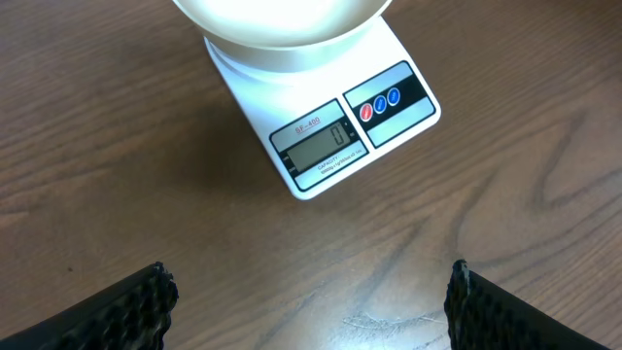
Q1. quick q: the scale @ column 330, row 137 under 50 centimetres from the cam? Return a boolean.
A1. True

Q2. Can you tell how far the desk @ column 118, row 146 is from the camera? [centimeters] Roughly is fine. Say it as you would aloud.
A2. Twenty-seven centimetres

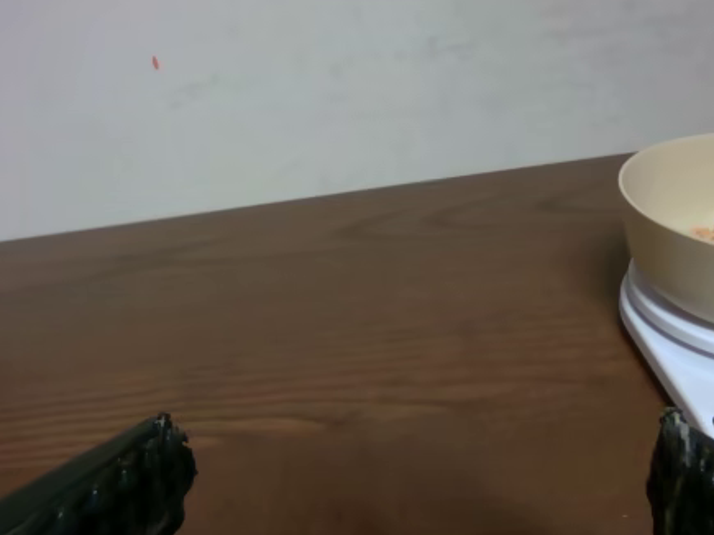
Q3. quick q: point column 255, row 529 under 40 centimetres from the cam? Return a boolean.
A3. True

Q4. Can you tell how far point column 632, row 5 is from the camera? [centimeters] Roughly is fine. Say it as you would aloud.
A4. Fifty-one centimetres

